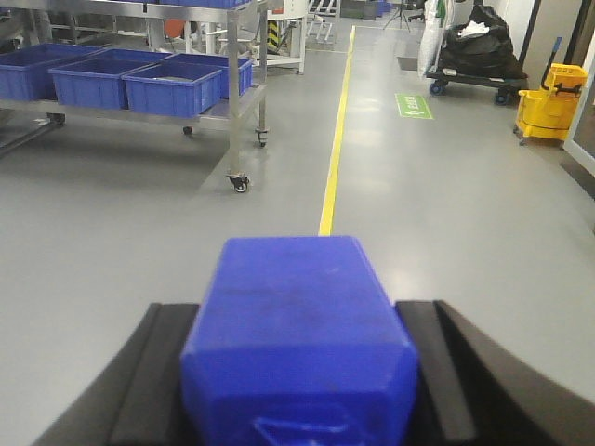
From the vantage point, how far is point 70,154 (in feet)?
8.946

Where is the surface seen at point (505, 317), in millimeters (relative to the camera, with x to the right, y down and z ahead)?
(740, 396, 1664)

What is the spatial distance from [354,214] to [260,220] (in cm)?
46.9

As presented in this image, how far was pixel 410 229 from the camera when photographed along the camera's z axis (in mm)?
2170

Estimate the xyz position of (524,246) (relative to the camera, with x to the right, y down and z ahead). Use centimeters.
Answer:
(101.7, 17.8, 208.8)

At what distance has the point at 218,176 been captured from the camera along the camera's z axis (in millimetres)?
2575

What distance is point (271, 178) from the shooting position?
2577 mm

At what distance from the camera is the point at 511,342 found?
154.9 cm

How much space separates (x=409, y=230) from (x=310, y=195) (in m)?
0.561

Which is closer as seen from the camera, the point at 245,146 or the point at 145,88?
the point at 145,88

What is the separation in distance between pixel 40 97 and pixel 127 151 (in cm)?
59.4

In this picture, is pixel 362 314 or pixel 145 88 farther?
pixel 145 88

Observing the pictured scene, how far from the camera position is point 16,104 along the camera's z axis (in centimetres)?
226.6

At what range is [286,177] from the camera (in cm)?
260.0

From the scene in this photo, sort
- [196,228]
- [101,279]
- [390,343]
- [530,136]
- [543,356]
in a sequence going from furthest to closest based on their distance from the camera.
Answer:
1. [530,136]
2. [196,228]
3. [101,279]
4. [543,356]
5. [390,343]

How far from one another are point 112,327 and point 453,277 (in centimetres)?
128.2

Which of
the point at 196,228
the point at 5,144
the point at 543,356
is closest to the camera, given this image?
the point at 543,356

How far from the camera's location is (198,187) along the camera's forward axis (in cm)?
243.7

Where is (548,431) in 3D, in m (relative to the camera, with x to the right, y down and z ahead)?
(0.034, 0.031, 0.064)

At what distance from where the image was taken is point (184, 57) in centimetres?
271.2

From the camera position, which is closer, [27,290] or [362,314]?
[362,314]

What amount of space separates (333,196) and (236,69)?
812 millimetres
